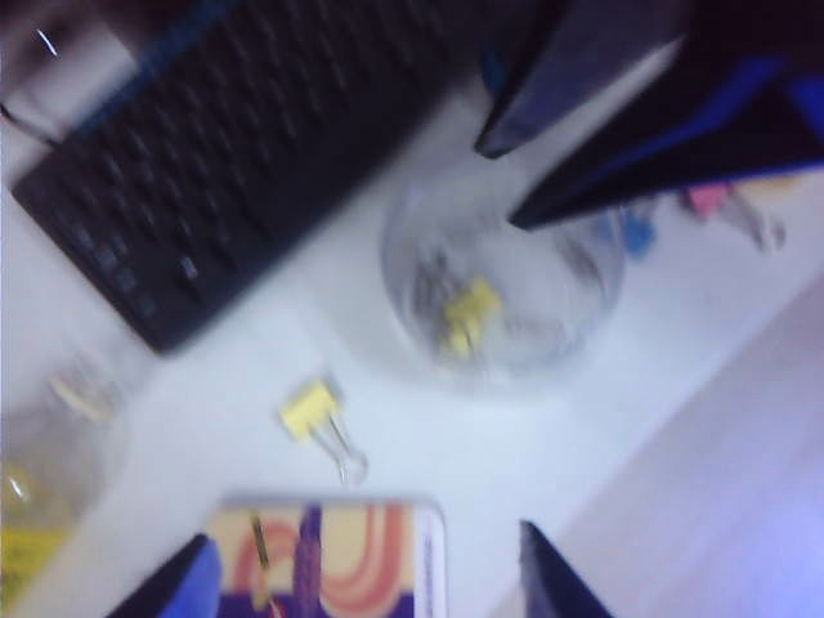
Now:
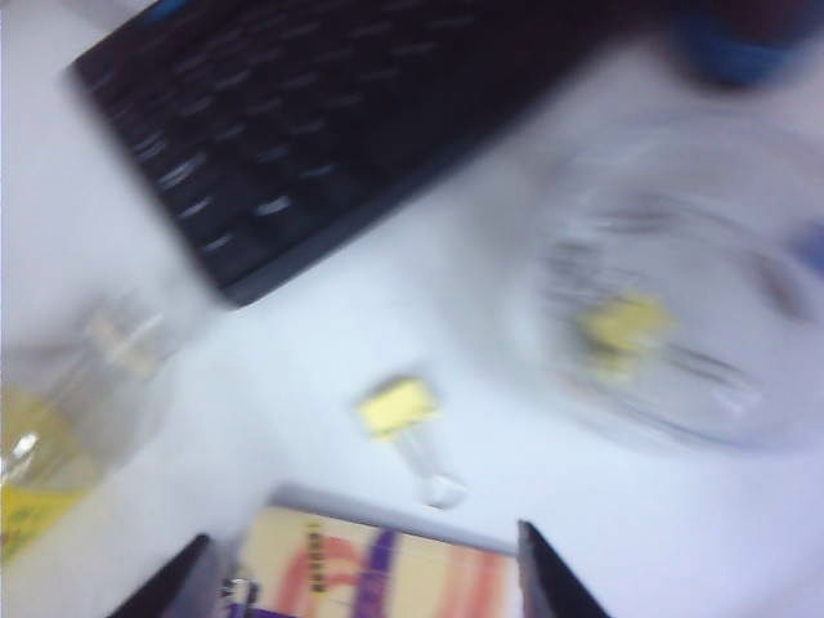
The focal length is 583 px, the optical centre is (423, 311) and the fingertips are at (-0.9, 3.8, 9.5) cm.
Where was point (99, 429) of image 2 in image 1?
[69, 474]
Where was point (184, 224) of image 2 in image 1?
[121, 296]
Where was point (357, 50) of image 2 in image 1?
[242, 141]
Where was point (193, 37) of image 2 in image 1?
[110, 148]
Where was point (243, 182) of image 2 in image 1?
[163, 255]
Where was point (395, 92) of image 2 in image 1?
[273, 173]
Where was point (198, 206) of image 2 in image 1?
[132, 281]
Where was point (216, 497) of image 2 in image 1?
[176, 512]
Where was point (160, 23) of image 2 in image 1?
[82, 142]
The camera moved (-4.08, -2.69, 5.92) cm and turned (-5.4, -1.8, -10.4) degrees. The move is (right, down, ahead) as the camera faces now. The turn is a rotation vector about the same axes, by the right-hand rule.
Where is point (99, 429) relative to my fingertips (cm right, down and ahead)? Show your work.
In image 1: (69, 474)
Lens distortion: small
With the camera's turn undone = (69, 474) rotated by (5.4, 1.8, 10.4) degrees = (81, 352)
Shift in y = 352 - 429 = -77 px
Pixels from centre = 352 - 311 = 41 px
Depth = (focal length · move down - pixels from centre · move ahead) / shift = (583 · (-2.69) - 41 · 5.92) / (-77) = (-1568.27 - 242.72) / (-77) = -1810.99 / (-77) = 23.5 cm
Right of the camera ≈ -12.9 cm
Down from the camera ≈ 4.7 cm
From the fingertips = (right, down, depth) - fingertips = (-12.9, 4.7, 23.5) - (-0.9, 3.8, 9.5) = (-12.0, 0.9, 14.0) cm
Between the fingers? no
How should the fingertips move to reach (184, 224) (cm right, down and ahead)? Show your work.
In image 1: (121, 296)
Lens distortion: small
With the camera's turn undone = (121, 296) rotated by (5.4, 1.8, 10.4) degrees = (153, 189)
Shift in y = 189 - 224 = -35 px
Pixels from centre = 189 - 311 = -122 px
Depth = (focal length · move down - pixels from centre · move ahead) / shift = (583 · (-2.69) - (-122) · 5.92) / (-35) = (-1568.27 - (-722.24)) / (-35) = -846.03 / (-35) = 24.2 cm
Right of the camera = (x - centre x) · depth / focal length = (184 - 423) · 24.2 / 583 = -9.9 cm
Down from the camera = (y - centre y) · depth / focal length = (224 - 311) · 24.2 / 583 = -3.6 cm
From the fingertips = (right, down, depth) - fingertips = (-9.9, -3.6, 24.2) - (-0.9, 3.8, 9.5) = (-9.0, -7.4, 14.7) cm
Between the fingers? no
